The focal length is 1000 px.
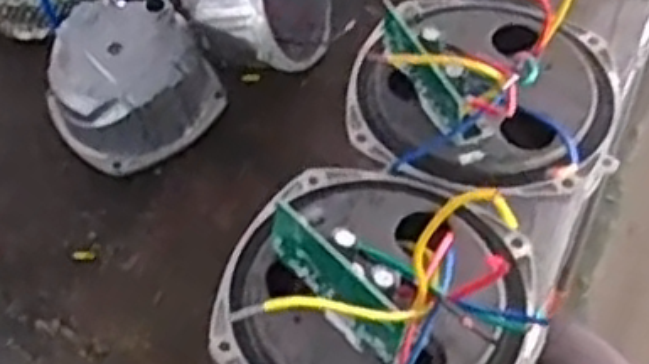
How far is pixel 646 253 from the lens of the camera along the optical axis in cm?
178.7

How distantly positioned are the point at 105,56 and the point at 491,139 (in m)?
0.371

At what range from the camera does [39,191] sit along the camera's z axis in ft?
2.570

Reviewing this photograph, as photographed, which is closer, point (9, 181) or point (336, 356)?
point (336, 356)

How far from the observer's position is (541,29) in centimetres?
54.8

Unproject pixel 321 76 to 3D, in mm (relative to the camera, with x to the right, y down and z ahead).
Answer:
(-3, -89, 844)

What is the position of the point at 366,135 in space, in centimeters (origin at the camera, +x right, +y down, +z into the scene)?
(2.1, -2.4, 51.1)

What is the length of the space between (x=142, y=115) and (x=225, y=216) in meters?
0.101

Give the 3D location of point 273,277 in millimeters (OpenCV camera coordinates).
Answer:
(-23, 43, 456)

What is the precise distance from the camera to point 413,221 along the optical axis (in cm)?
47.3

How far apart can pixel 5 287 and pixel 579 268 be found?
3.721 feet

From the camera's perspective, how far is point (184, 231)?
0.763 m

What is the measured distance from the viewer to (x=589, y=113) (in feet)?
1.698

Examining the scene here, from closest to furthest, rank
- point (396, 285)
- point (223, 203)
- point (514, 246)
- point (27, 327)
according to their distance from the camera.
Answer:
1. point (396, 285)
2. point (514, 246)
3. point (27, 327)
4. point (223, 203)

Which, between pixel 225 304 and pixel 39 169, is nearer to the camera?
pixel 225 304

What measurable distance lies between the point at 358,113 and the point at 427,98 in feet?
0.119

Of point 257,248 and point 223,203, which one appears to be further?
point 223,203

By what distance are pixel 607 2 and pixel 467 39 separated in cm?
9.9

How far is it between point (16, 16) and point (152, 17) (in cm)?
15.9

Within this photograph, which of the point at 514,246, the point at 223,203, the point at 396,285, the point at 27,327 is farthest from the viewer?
the point at 223,203

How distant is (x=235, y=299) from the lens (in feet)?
1.493

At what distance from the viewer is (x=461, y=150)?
500 millimetres

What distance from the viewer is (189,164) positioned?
798mm
